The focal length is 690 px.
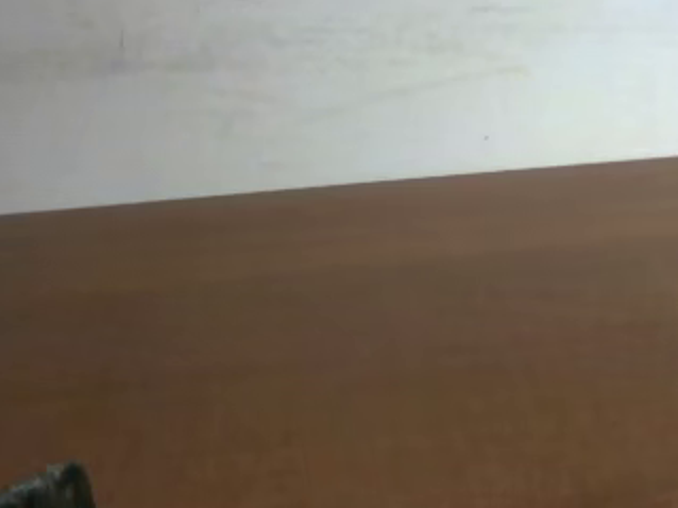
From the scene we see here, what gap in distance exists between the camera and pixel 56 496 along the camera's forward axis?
0.090 meters

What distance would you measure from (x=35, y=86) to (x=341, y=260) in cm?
29.4

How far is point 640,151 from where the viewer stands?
0.618 meters

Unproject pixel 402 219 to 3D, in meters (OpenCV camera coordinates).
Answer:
(0.053, -0.028, 0.561)

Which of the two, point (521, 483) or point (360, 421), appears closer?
point (521, 483)

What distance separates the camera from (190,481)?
340mm

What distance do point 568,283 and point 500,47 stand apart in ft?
0.765

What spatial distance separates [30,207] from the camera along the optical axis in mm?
647

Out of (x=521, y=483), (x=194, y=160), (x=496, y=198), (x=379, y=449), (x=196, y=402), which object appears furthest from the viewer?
(x=194, y=160)

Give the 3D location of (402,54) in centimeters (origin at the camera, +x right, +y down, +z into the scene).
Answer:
(5.5, -16.8, 58.1)

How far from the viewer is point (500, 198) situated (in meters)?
0.579

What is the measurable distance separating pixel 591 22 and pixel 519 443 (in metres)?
0.393

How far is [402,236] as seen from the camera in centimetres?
53.5

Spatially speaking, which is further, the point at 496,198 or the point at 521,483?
the point at 496,198

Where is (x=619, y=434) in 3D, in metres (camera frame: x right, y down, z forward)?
(0.140, 0.090, 0.327)

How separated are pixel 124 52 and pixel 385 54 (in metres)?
0.209

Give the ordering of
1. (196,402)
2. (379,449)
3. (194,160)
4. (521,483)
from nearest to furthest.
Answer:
1. (521,483)
2. (379,449)
3. (196,402)
4. (194,160)

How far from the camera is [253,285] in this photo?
494 millimetres

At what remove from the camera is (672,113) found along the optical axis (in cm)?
60.1

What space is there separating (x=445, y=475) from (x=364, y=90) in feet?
1.205

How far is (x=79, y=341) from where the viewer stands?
459 mm

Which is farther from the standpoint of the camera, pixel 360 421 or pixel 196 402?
pixel 196 402

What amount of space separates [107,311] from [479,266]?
254 mm
